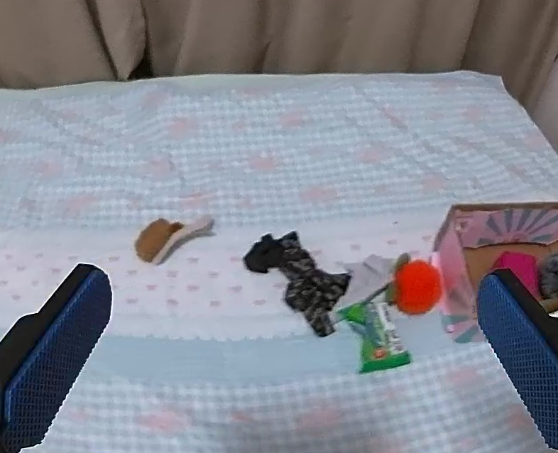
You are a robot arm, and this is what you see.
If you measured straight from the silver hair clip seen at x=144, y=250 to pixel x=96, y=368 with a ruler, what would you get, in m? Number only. not in view
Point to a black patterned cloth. x=295, y=281
